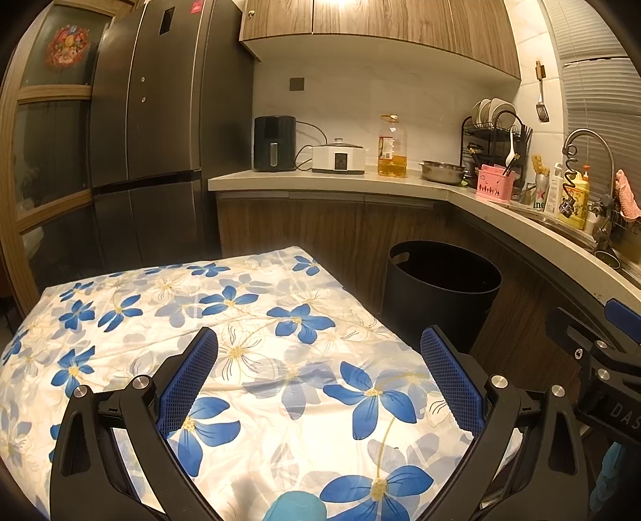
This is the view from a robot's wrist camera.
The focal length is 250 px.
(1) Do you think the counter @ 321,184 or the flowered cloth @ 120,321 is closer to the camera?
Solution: That's the flowered cloth.
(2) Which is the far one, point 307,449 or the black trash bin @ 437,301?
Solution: The black trash bin @ 437,301, it's more distant.
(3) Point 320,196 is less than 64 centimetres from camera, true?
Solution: No.
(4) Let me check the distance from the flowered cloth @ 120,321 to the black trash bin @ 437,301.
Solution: Around 50.3 centimetres.
